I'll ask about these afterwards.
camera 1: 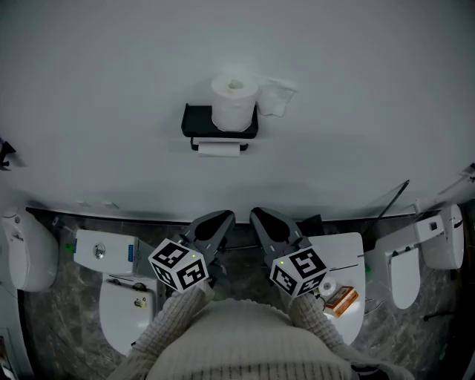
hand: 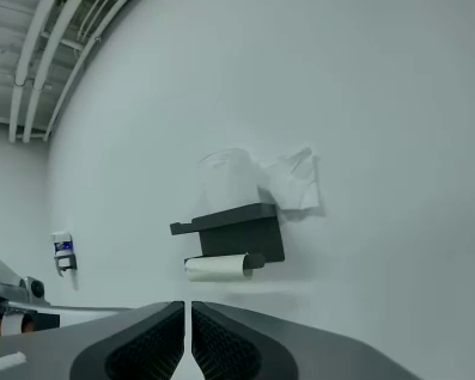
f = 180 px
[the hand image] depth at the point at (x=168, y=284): 40 cm
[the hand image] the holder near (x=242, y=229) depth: 34 cm
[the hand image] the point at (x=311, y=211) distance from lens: 29 cm
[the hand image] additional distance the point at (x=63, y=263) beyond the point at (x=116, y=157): 12 cm
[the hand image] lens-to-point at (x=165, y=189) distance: 43 cm
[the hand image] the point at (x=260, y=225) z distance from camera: 32 cm
